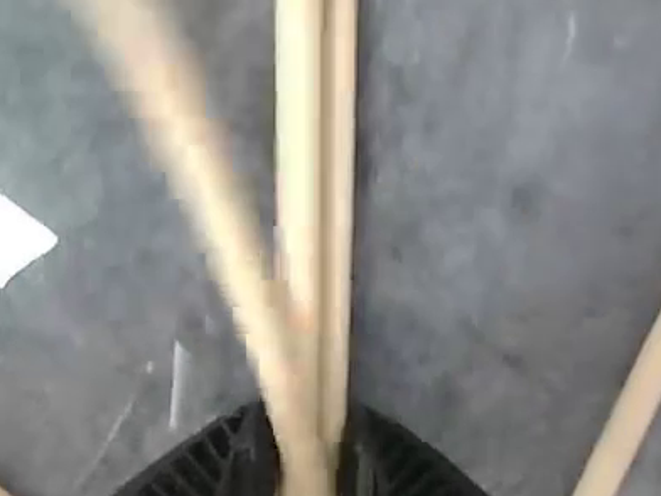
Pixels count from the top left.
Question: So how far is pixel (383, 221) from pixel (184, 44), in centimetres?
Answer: Around 3.9cm.

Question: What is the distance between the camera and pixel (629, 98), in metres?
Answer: Around 0.115m.

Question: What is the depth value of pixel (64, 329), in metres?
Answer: Around 0.120m.

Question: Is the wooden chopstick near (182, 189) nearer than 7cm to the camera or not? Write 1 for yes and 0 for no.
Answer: 0

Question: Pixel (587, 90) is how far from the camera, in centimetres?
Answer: Around 11.5cm.

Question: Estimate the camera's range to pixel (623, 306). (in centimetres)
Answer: Around 12.0cm.

